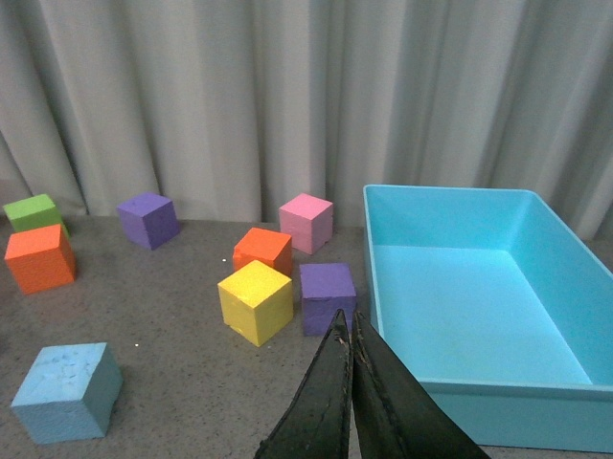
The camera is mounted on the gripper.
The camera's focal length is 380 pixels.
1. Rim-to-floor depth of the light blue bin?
98mm
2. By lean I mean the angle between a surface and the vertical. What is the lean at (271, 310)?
0°
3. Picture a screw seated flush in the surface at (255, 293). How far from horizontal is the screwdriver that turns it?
88°
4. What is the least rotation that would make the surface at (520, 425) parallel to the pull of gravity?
5°
